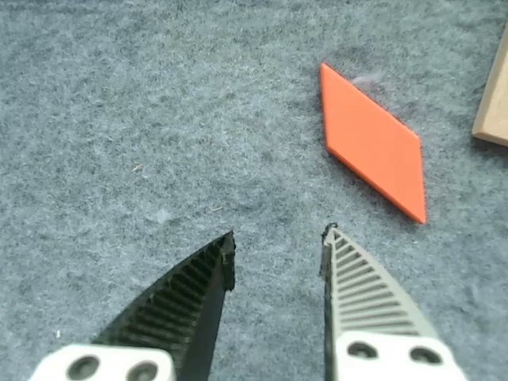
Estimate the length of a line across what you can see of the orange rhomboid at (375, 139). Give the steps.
Actual size ≈ 2.6 cm
Endpoints: (351, 170), (394, 117)
Size in pixels = √((394 − 351)² + (170 − 117)²) = 68 px
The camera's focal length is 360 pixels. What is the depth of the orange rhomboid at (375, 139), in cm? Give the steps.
Distance = focal length × actual size ÷ size in pixels = 360 × 2.6 ÷ 68 = 13.8 cm
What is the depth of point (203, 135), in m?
0.156
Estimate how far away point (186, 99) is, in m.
0.158
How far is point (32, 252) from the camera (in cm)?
16.6
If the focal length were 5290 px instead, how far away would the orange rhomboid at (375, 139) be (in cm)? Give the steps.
Distance = focal length × actual size ÷ size in pixels = 5290 × 2.6 ÷ 68 = 202.3 cm
